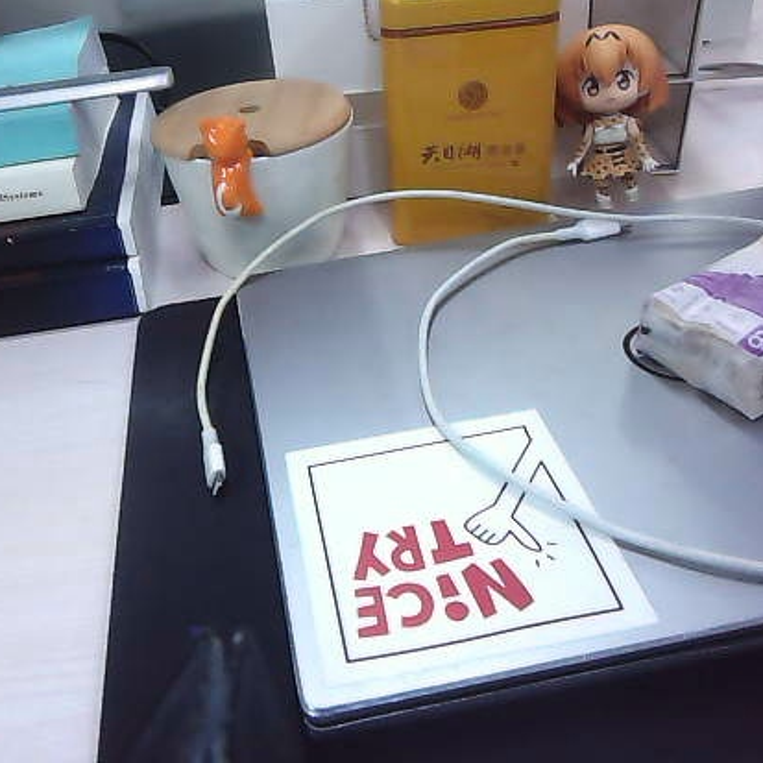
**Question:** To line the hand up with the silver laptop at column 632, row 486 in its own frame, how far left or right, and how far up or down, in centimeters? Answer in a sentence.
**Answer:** The gripper should go 10.7 cm to the right and 10.2 cm down.

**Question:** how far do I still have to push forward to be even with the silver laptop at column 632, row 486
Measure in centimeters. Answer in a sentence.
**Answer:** That'd be 13.7 cm.

